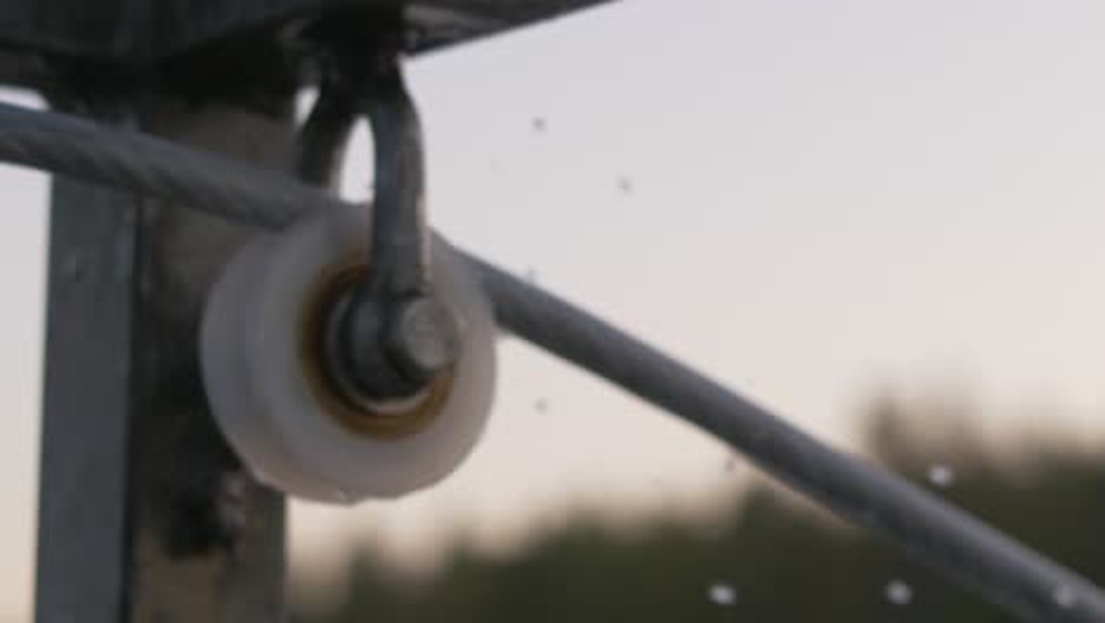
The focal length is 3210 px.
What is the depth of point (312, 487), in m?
0.65
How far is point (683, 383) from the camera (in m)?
0.64
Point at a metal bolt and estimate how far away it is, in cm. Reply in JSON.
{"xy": [423, 338], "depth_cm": 64.1}
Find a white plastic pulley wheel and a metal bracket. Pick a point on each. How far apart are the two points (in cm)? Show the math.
White plastic pulley wheel: pixel (301, 383), depth ≈ 64.7 cm
Metal bracket: pixel (397, 232), depth ≈ 64.2 cm
Gap across the image ≈ 3.6 cm
Depth gap = 64.7 − 64.2 = 0.5 cm
Total distance = √(gap across the image² + depth gap²) = √(3.6² + 0.5²) = 3.6 cm
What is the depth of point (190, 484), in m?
0.69
